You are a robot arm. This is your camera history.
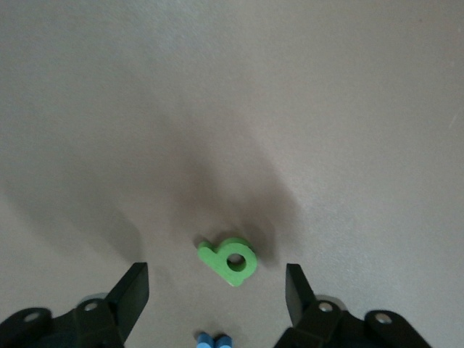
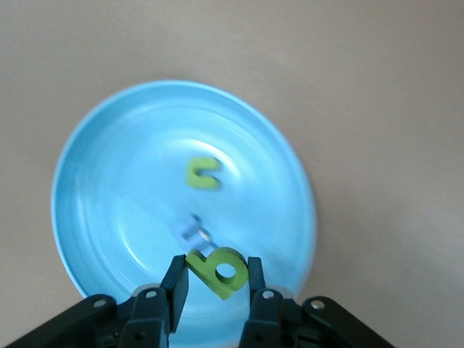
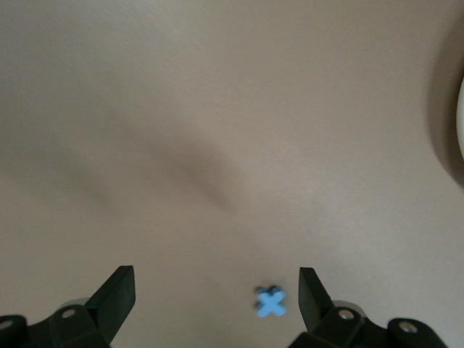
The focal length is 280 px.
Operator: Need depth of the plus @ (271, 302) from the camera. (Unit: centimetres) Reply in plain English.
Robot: The estimated depth of the plus @ (271, 302) from the camera is 24.5 cm.
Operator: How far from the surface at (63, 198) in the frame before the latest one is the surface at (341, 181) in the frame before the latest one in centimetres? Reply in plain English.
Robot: The surface at (341, 181) in the frame before the latest one and the surface at (63, 198) in the frame before the latest one are 21.8 cm apart.
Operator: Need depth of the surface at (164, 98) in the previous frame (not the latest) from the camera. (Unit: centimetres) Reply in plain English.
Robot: The picture puts the surface at (164, 98) in the previous frame (not the latest) at a depth of 20.9 cm.
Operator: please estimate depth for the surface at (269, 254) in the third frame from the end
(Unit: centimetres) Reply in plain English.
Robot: The picture puts the surface at (269, 254) in the third frame from the end at a depth of 16.5 cm.
